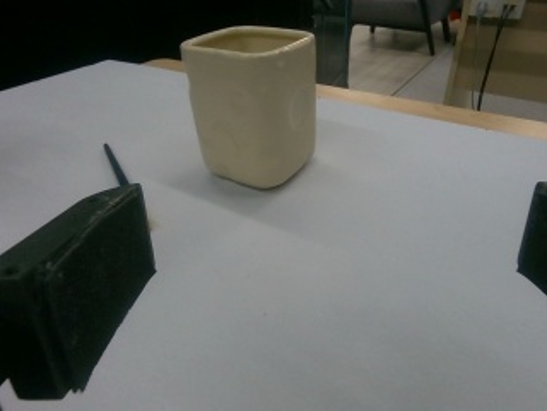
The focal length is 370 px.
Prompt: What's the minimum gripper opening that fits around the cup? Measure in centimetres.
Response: 9.6 cm

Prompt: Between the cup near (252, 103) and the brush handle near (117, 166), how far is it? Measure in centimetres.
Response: 15.8 cm

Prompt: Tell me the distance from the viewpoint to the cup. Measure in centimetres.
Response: 25.7 cm

